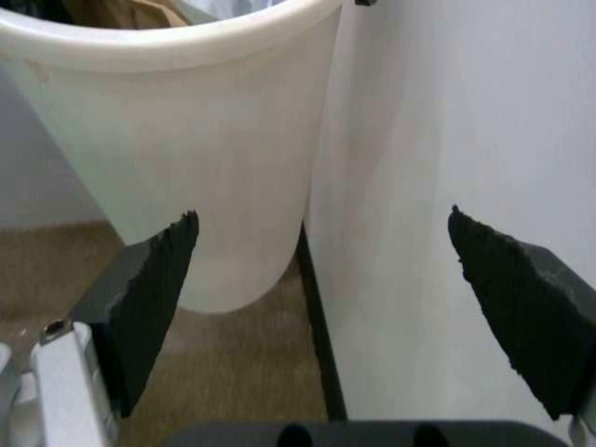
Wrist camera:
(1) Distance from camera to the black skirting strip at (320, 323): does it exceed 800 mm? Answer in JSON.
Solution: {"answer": false}
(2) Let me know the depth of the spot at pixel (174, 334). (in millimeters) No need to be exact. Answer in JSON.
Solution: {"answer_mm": 486}
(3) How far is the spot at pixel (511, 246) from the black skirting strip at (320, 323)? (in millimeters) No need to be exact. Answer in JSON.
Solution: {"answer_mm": 382}
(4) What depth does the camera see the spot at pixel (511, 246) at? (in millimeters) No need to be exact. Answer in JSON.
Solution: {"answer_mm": 88}
